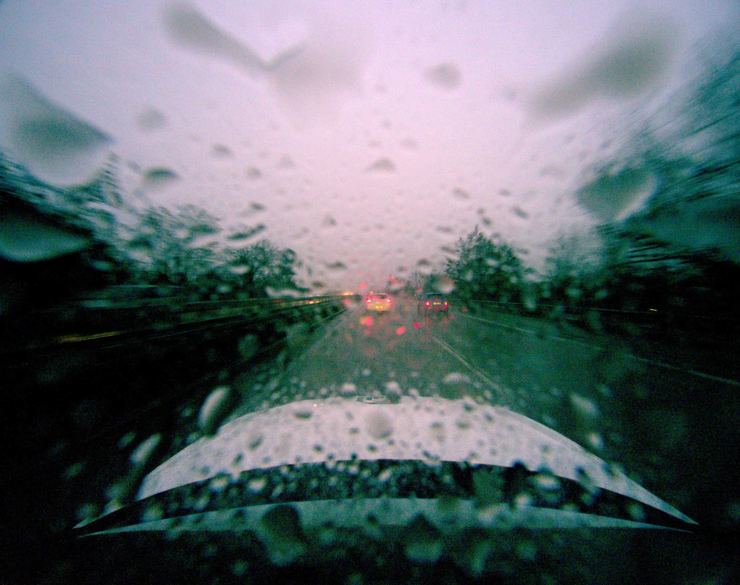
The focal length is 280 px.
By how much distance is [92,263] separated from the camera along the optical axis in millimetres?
20174

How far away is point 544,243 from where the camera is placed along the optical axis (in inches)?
961

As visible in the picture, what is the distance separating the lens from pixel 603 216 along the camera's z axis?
41.7 feet

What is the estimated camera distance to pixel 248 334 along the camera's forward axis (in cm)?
954

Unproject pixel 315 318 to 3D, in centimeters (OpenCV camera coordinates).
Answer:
(-318, 147, 1469)

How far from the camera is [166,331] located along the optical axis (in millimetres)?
5722

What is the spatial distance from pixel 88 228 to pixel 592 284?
112 feet

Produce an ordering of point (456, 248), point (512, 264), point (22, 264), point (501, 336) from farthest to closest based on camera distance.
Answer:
1. point (456, 248)
2. point (512, 264)
3. point (22, 264)
4. point (501, 336)

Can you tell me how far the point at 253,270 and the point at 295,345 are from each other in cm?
4141

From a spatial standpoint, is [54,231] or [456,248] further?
[456,248]

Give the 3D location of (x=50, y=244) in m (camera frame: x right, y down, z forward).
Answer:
(-20.27, -2.83, 17.26)

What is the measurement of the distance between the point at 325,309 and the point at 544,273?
1929cm

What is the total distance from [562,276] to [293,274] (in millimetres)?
23116

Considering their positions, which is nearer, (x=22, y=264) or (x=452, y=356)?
(x=452, y=356)

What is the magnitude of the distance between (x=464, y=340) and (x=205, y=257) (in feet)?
97.8

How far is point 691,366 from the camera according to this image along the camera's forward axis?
5431mm

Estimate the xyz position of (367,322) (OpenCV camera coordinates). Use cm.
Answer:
(-51, 208, 1820)

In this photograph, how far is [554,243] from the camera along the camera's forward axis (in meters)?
24.0

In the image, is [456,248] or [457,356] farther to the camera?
[456,248]

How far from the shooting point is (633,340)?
27.8ft

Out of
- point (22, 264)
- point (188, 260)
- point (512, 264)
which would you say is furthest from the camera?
point (512, 264)

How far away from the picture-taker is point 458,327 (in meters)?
17.2

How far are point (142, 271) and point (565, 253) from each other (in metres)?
40.5
